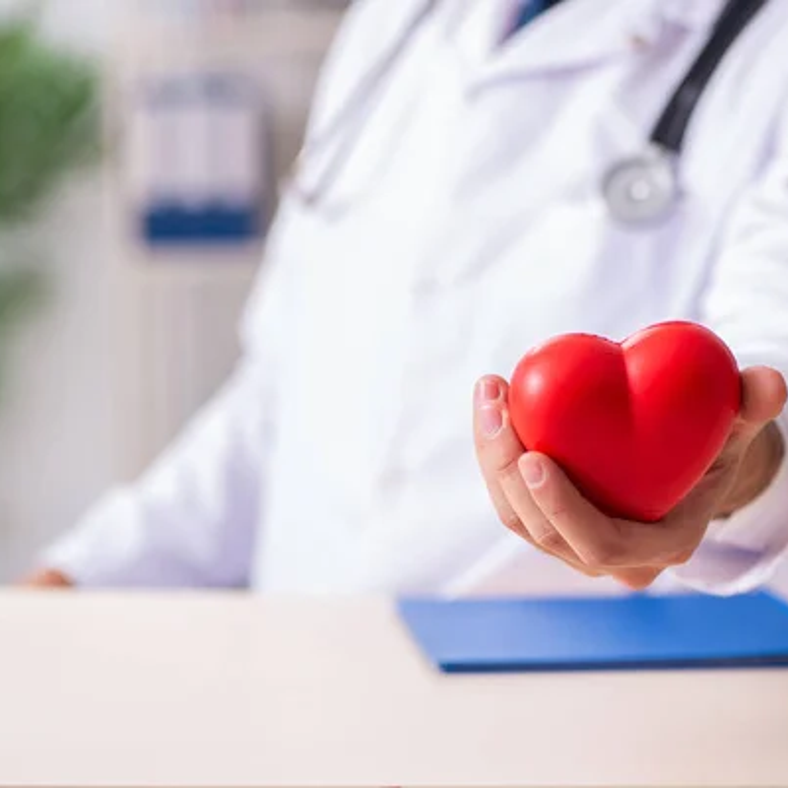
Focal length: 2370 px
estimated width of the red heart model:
8.7 cm.
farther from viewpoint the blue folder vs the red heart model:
The blue folder.
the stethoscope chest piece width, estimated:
4.6 cm.
